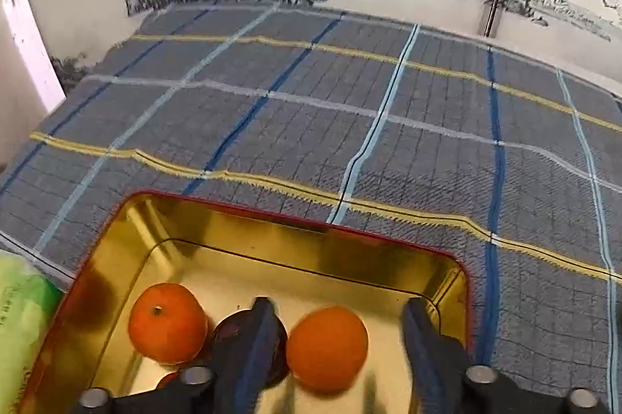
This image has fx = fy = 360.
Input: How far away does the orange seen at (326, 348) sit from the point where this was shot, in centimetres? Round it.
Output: 15
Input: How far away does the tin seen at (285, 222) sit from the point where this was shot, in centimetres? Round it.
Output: 16
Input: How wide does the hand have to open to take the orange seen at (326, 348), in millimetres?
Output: 37
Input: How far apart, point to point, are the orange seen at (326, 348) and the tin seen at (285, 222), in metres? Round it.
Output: 0.06
